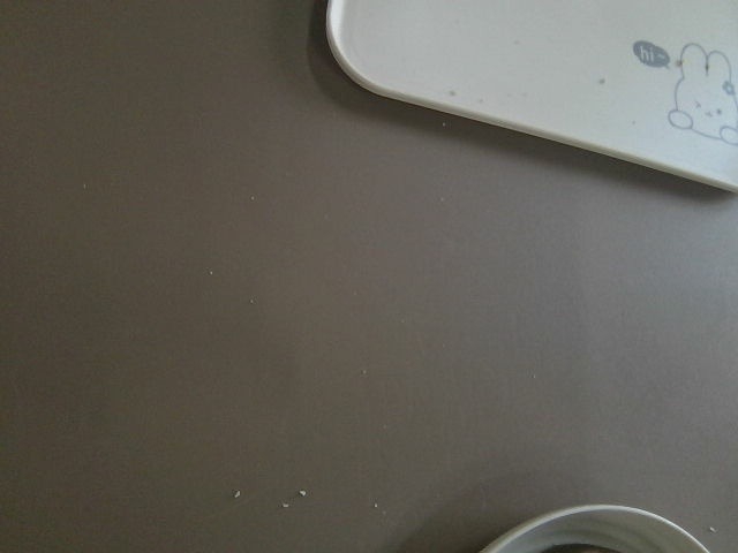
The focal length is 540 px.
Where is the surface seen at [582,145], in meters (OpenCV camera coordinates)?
(0.118, -0.074, 0.296)

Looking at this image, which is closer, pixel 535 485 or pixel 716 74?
pixel 535 485

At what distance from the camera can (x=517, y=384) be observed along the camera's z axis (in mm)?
277

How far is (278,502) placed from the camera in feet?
0.773

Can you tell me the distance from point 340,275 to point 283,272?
0.027m

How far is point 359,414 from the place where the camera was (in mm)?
251

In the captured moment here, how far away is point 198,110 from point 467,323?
0.165 m

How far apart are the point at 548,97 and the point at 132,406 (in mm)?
266

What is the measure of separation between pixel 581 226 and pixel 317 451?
18.8 cm

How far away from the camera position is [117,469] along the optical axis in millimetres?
219

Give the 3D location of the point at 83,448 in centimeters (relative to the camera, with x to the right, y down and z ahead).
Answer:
(-11.5, 6.8, 21.6)

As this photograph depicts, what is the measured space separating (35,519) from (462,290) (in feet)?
0.687

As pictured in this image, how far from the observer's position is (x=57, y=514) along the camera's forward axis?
8.29 inches

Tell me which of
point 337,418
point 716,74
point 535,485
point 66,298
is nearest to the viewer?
point 66,298

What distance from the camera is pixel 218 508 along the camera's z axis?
0.228m

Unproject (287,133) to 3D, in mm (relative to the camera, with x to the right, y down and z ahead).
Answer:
(-39, -70, 257)

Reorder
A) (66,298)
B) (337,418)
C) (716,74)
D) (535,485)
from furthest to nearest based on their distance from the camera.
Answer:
1. (716,74)
2. (535,485)
3. (337,418)
4. (66,298)

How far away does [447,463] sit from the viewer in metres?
0.260

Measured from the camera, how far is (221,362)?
0.772ft

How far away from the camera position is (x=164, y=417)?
22.6 centimetres

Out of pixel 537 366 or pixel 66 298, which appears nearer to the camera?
pixel 66 298

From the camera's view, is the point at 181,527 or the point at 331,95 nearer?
the point at 181,527

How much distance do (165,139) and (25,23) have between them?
7.5cm
